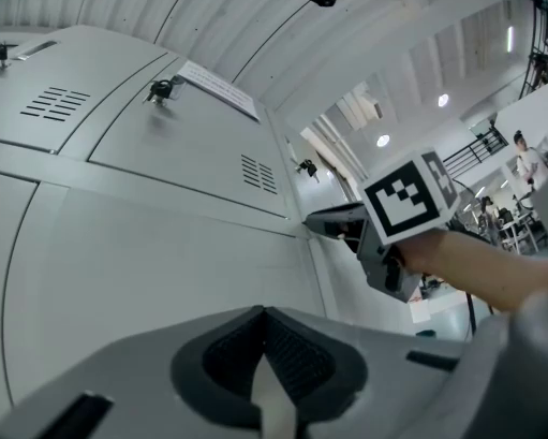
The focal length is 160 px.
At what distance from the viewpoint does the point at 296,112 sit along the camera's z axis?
4.245 ft

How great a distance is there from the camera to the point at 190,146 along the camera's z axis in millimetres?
179

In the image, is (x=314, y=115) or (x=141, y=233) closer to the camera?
(x=141, y=233)

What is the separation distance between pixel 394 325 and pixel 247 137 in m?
0.654

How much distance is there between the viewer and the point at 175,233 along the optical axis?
12.3 centimetres

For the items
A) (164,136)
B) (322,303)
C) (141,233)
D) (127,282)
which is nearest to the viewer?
(127,282)

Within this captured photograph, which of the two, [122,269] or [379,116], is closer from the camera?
[122,269]

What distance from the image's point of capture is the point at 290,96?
134.8cm

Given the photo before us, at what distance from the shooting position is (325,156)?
15.197 feet

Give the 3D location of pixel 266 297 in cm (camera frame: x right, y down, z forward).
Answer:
(-0.7, 8.2, 15.8)

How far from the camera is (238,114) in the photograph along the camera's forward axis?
12.46 inches

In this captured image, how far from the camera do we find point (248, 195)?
0.214 meters

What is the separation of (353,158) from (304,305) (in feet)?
19.344

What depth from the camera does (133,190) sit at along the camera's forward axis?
109mm

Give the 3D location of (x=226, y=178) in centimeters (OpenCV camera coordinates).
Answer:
(-6.0, -5.3, 20.0)

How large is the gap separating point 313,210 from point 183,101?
318 millimetres

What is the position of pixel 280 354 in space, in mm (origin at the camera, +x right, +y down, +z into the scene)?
(5, 81, 79)

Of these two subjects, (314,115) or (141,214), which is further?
(314,115)

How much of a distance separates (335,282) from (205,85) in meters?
0.469

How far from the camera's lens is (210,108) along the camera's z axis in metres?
0.251

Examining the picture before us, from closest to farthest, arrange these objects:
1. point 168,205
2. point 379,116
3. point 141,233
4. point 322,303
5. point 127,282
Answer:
point 127,282, point 141,233, point 168,205, point 322,303, point 379,116

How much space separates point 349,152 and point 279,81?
4.371 meters
